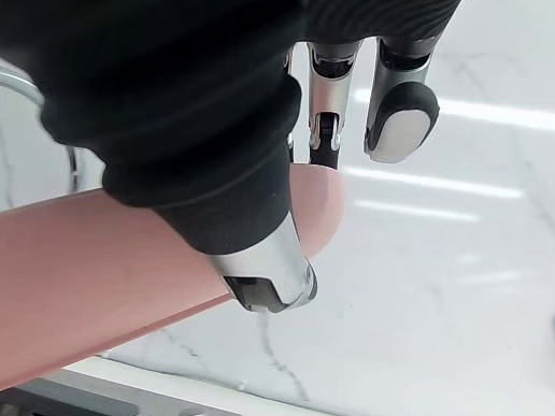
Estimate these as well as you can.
Of the point at (324, 344) and the point at (41, 334), the more remote from the camera is the point at (324, 344).
Of the point at (329, 192) and the point at (145, 264), the more remote from the camera is the point at (329, 192).
Of the plate at (70, 270) and the point at (330, 182), the more remote from the camera is the point at (330, 182).
Taking depth into account, the point at (162, 242) and the plate at (70, 270) are 2.5 cm apart.
The point at (61, 343) sits 8.5 cm from the camera.
